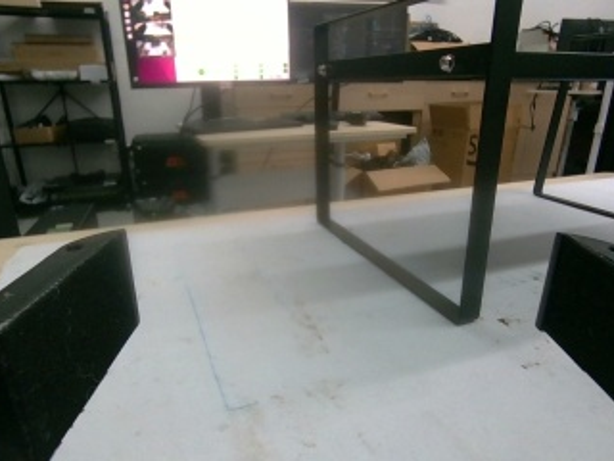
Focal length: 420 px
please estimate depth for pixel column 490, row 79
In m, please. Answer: 0.202
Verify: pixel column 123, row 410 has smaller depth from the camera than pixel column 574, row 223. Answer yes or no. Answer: yes
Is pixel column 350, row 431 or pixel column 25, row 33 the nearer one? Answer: pixel column 350, row 431
